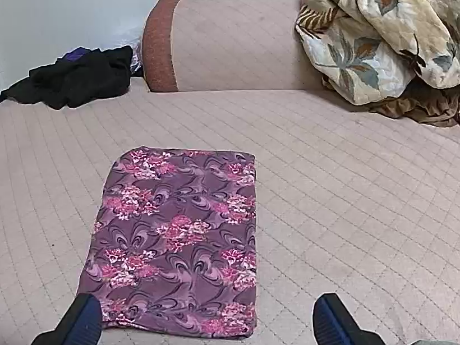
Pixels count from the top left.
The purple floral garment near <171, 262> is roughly 220 millimeters across.
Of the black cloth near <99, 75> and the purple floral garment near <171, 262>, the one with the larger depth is the black cloth.
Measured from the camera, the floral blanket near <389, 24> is 552 millimeters away.
